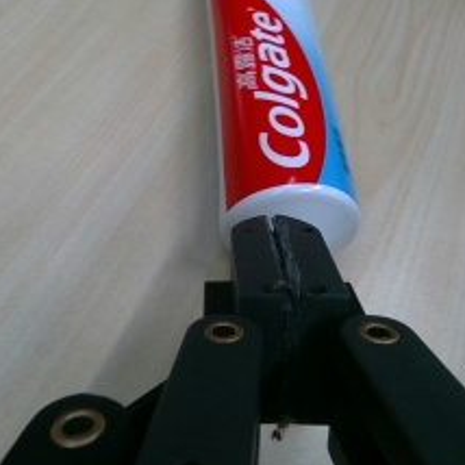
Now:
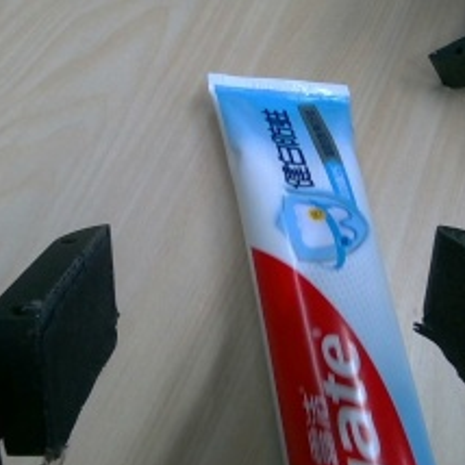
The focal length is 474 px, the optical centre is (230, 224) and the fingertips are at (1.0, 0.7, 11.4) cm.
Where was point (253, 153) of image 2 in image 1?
out of view
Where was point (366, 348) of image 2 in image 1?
[288, 23]
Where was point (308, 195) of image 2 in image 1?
out of view
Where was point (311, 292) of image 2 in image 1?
out of view
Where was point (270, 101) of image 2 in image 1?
out of view
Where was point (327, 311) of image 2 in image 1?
[261, 2]
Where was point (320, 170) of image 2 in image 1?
out of view
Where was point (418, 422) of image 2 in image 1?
[324, 78]
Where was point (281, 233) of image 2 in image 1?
out of view
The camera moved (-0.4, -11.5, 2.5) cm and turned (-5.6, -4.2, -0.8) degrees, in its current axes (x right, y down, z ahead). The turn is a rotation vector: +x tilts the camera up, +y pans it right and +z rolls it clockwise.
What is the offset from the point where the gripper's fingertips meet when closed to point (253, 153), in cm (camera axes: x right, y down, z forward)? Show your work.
Match in image 1: out of view, so can't triangulate
Depth by eye ≈ 16.1 cm
Right of the camera = (x - centre x) · depth / focal length = (253 - 230) · 16.1 / 474 = 0.8 cm
Down from the camera = (y - centre y) · depth / focal length = (153 - 224) · 16.1 / 474 = -2.4 cm
From the fingertips = (right, down, depth) - fingertips = (0.8, -2.4, 16.1) - (1.0, 0.7, 11.4) = (-0.2, -3.1, 4.7) cm
Between the fingers? no
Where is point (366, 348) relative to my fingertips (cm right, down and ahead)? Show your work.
Match in image 1: (288, 23)
Lens distortion: small
With the camera's turn undone = (288, 23) rotated by (5.6, 4.2, 0.8) degrees = (331, -36)
Shift in y = -36 - 348 = -384 px
Pixels from centre = -36 - 224 = -260 px
Depth = (focal length · move down - pixels from centre · move ahead) / shift = (474 · (-11.5) - (-260) · 2.5) / (-384) = (-5451 - (-650)) / (-384) = -4801 / (-384) = 12.5 cm
Right of the camera = (x - centre x) · depth / focal length = (366 - 230) · 12.5 / 474 = 3.6 cm
Down from the camera = (y - centre y) · depth / focal length = (348 - 224) · 12.5 / 474 = 3.3 cm
From the fingertips = (right, down, depth) - fingertips = (3.6, 3.3, 12.5) - (1.0, 0.7, 11.4) = (2.6, 2.6, 1.1) cm
Between the fingers? no
